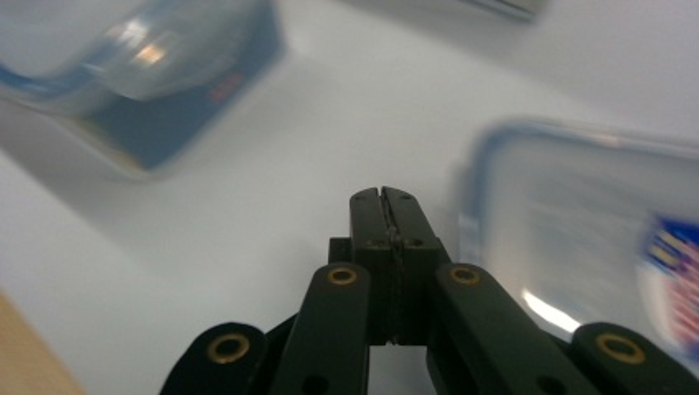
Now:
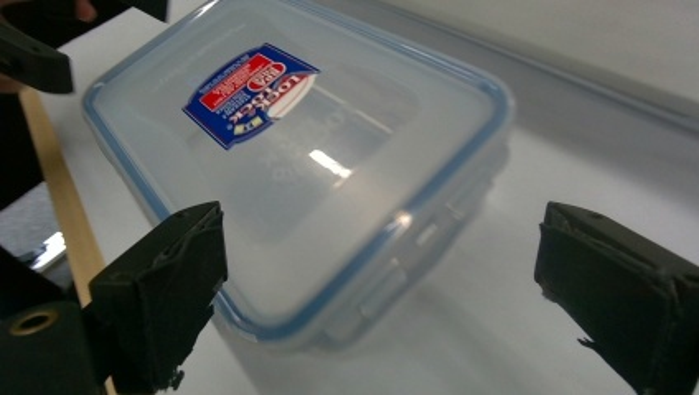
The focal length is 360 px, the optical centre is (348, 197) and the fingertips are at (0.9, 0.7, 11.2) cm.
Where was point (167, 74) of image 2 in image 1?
out of view
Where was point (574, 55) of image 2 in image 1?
out of view
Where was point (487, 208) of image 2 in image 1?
[293, 53]
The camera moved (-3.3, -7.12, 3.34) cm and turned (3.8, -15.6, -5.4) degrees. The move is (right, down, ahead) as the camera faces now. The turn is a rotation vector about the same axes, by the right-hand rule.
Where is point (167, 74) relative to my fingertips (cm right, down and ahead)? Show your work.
Match in image 1: out of view, so can't triangulate
Depth ≈ 18.4 cm
Right of the camera = (x - centre x) · depth / focal length = (167 - 348) · 18.4 / 360 = -9.3 cm
Down from the camera = (y - centre y) · depth / focal length = (74 - 197) · 18.4 / 360 = -6.3 cm
Offset = (right, down, depth) - fingertips = (-9.3, -6.3, 18.4) - (0.9, 0.7, 11.2) = (-10.2, -7.0, 7.2) cm
Between the fingers? no
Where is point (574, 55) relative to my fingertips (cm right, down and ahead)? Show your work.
Match in image 1: out of view, so can't triangulate
Depth ≈ 19.1 cm
Right of the camera = (x - centre x) · depth / focal length = (574 - 348) · 19.1 / 360 = 12.0 cm
Down from the camera = (y - centre y) · depth / focal length = (55 - 197) · 19.1 / 360 = -7.5 cm
Offset = (right, down, depth) - fingertips = (12.0, -7.5, 19.1) - (0.9, 0.7, 11.2) = (11.1, -8.2, 7.9) cm
Between the fingers? no
